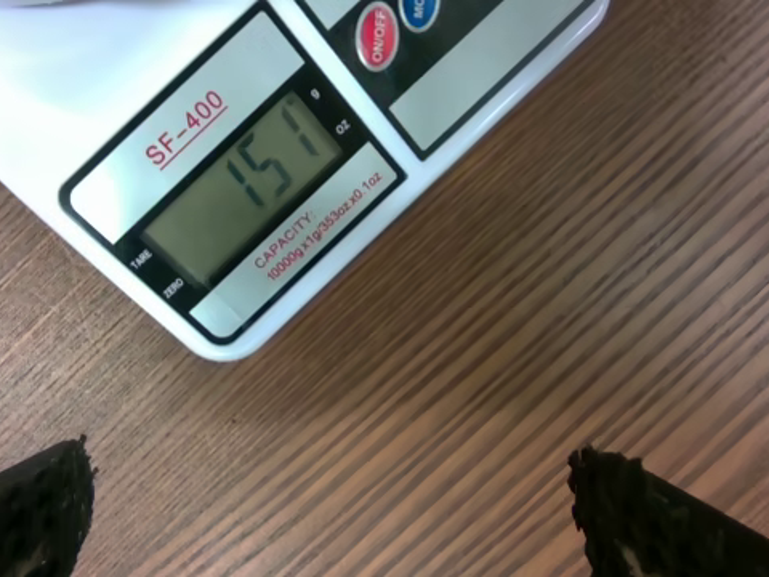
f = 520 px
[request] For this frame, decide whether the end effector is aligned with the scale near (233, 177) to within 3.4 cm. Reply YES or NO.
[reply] NO
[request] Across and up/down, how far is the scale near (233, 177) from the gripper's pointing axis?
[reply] left: 2.7 cm, then up: 4.0 cm
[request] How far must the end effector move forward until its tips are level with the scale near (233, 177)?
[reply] ~5.7 cm
